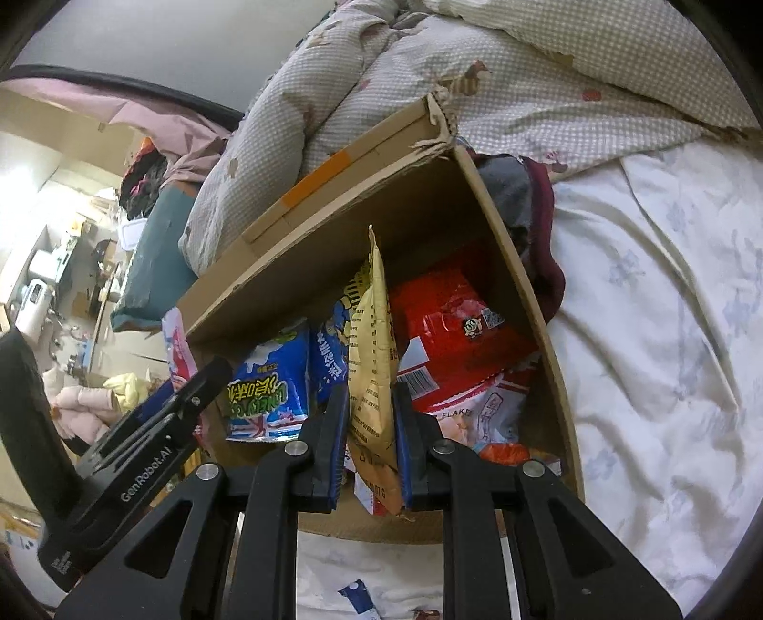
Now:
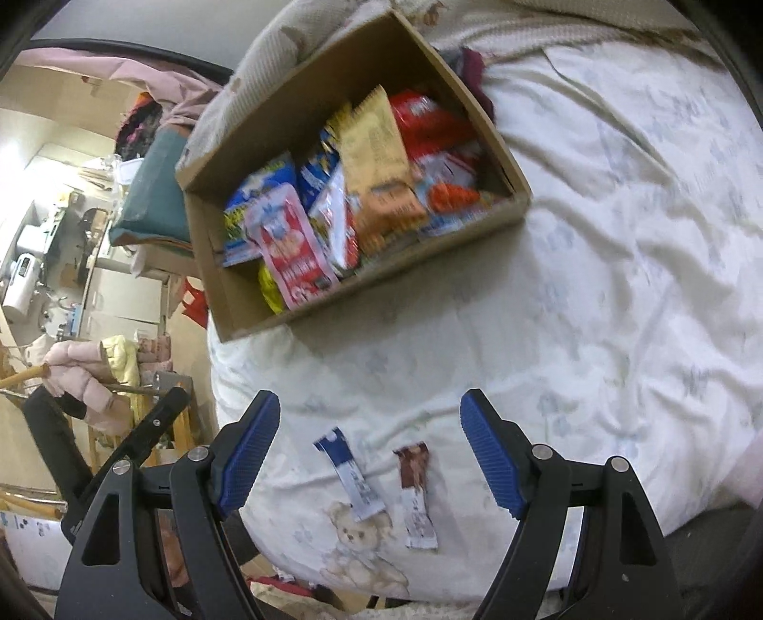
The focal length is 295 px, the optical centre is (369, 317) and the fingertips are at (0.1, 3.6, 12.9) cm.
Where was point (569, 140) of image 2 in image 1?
[643, 338]
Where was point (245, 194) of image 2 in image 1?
[249, 368]
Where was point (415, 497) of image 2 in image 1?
out of view
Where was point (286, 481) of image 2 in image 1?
[309, 602]
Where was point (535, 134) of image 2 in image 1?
[605, 322]
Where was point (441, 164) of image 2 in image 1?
[492, 395]
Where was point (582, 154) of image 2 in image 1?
[653, 361]
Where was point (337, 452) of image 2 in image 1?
[359, 600]
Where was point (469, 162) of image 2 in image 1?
[522, 379]
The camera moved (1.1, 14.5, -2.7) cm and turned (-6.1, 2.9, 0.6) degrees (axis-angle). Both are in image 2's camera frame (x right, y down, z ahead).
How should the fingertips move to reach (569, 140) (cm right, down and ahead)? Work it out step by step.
Same point in image 1: (643, 338)
Lens distortion: too large to triangulate
Depth by eye ≈ 17.0 cm
Right of the camera ≈ 16.7 cm
Down from the camera ≈ -14.8 cm
From the fingertips = (right, down, depth) - fingertips = (16.7, -14.8, 17.0) - (0.1, 3.6, 12.9) = (16.6, -18.4, 4.1) cm
Would the fingertips close on that exact spot? no
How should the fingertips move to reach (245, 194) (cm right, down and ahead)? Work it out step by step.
Same point in image 1: (249, 368)
Lens distortion: too large to triangulate
Depth by eye ≈ 25.3 cm
Right of the camera ≈ -12.2 cm
Down from the camera ≈ -12.0 cm
From the fingertips = (right, down, depth) - fingertips = (-12.2, -12.0, 25.3) - (0.1, 3.6, 12.9) = (-12.3, -15.6, 12.4) cm
Would the fingertips close on that exact spot? no
